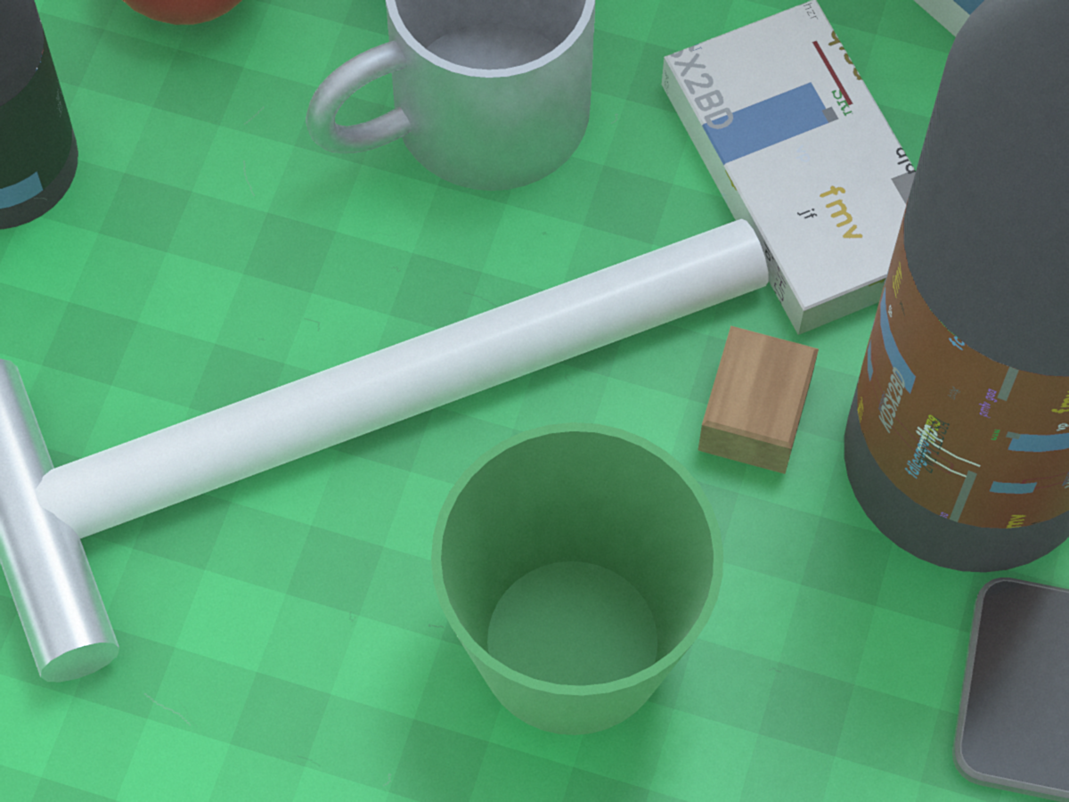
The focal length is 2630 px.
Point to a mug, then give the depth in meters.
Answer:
[468,104], 0.898 meters

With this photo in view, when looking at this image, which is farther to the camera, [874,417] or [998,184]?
[874,417]

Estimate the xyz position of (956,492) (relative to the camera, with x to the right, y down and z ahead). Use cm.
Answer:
(13.4, 2.9, 83.5)

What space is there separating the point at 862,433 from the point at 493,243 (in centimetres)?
15.8

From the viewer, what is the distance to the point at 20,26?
866 millimetres

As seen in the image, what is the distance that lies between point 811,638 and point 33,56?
0.323 meters

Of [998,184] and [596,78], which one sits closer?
[998,184]

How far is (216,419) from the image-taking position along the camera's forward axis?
0.885 metres

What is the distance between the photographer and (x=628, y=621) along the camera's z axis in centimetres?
87.8

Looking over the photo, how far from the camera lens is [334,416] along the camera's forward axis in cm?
88.8

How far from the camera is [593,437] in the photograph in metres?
0.824

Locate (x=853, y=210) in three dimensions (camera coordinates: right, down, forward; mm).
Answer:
(112, -67, 925)

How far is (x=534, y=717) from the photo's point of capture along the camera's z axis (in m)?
0.846

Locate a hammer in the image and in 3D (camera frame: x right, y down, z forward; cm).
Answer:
(311, 424), at (-7.5, 0.8, 88.6)

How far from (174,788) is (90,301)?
7.15 inches

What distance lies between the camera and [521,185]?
951mm

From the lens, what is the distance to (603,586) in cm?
88.3

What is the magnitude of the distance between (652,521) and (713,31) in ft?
0.730
